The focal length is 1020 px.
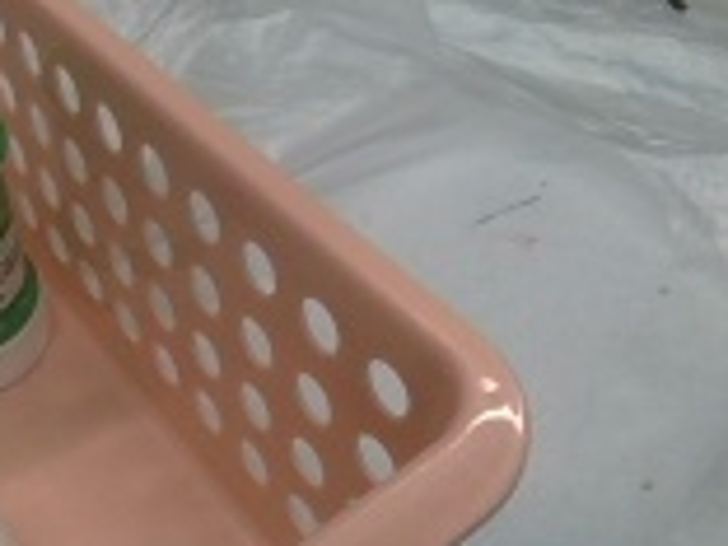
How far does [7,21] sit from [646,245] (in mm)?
165

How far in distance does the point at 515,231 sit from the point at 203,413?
0.110 meters

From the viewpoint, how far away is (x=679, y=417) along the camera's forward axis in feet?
0.745

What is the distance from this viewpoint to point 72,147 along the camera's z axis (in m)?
0.198

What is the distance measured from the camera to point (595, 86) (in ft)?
1.046

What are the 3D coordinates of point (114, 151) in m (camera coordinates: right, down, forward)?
(-0.044, -0.021, 0.181)

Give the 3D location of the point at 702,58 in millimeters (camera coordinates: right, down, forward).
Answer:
(109, -69, 333)

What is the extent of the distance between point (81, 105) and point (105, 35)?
0.050ft

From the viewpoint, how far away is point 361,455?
0.151 meters

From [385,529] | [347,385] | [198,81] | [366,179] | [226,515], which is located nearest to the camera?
[385,529]

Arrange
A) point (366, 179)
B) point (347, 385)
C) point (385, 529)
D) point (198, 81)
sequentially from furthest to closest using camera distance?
1. point (198, 81)
2. point (366, 179)
3. point (347, 385)
4. point (385, 529)

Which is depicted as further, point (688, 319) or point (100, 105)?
point (688, 319)

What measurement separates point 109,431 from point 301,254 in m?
0.090

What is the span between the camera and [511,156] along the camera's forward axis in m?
0.292

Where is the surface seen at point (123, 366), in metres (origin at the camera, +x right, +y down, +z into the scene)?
(-0.053, 0.021, 0.221)

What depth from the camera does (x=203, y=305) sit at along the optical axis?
17.6 cm

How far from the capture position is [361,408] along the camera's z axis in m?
0.146

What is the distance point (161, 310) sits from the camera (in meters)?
0.192

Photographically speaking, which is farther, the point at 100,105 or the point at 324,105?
the point at 324,105

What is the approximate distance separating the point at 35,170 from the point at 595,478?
0.447 feet

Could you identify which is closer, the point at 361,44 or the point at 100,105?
the point at 100,105

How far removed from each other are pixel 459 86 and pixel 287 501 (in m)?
0.173

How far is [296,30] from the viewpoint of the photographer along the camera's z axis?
13.22 inches
